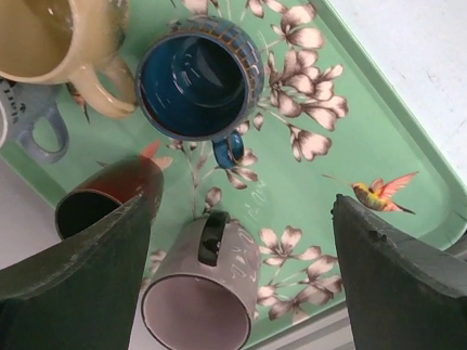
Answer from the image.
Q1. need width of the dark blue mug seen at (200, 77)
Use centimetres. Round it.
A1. About 8 centimetres

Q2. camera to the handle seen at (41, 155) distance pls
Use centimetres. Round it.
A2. About 31 centimetres

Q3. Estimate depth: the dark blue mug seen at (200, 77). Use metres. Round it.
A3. About 0.33 metres

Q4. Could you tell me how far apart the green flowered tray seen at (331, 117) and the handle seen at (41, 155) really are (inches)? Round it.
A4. About 9 inches

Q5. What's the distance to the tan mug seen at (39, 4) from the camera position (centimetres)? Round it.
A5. About 31 centimetres

